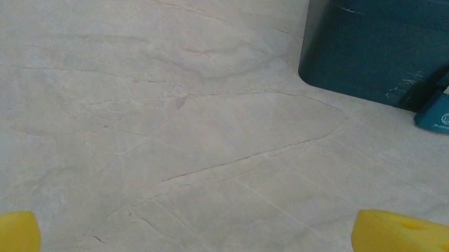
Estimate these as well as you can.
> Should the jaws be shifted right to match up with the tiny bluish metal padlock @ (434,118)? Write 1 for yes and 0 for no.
1
